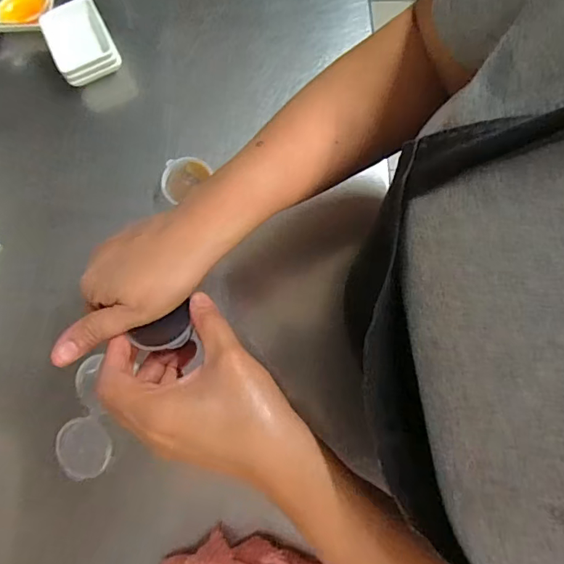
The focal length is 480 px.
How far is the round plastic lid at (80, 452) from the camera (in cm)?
41.6
